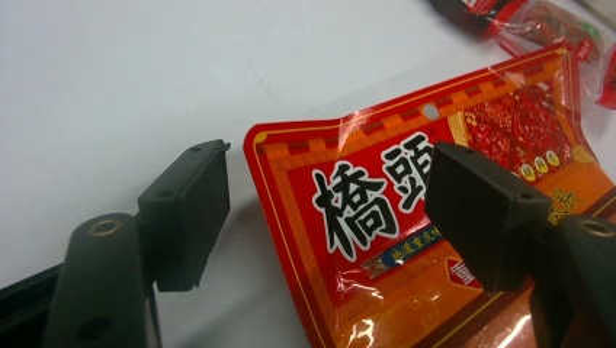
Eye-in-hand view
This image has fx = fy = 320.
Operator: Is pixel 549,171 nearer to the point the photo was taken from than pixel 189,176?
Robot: No.
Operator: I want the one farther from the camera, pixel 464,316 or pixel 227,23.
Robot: Pixel 227,23.
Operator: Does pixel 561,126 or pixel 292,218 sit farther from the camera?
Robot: Pixel 561,126.
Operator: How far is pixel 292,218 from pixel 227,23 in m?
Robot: 0.117 meters.
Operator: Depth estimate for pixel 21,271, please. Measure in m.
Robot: 0.088 meters.
